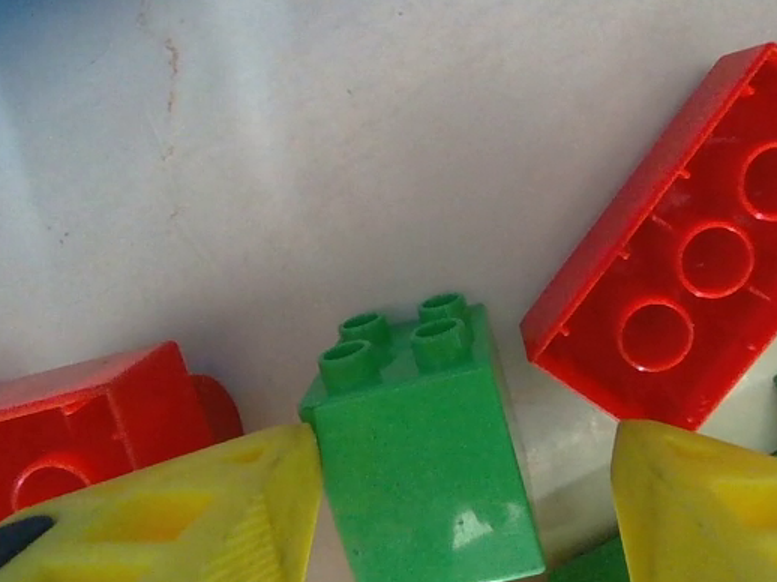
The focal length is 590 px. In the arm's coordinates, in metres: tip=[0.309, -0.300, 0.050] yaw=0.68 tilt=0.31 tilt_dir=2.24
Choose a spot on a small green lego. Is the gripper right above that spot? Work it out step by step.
Small green lego: at (417, 450)
Spot straight below the gripper: (465, 451)
Error right in the picture ~ -0.007 m
Error up in the picture ~ 0.002 m
Picture right, in the arm's axes = (cos(yaw), sin(yaw)) = (cos(0.68), sin(0.68)) = (0.778, 0.629)
Picture up, in the arm's axes = (-sin(yaw), cos(yaw)) = (-0.629, 0.778)
Move = error right * picture right + error up * picture up = -0.007 * (0.778, 0.629) + 0.002 * (-0.629, 0.778) = (-0.007, -0.003) m
Goal = tip + move = (0.309, -0.300) + (-0.007, -0.003) = (0.302, -0.303) m
Length of the move = sqrt((-0.007)**2 + (-0.003)**2) = 0.008 m
Lined up (within 0.02 m)? 0.008 < 0.02, so yes
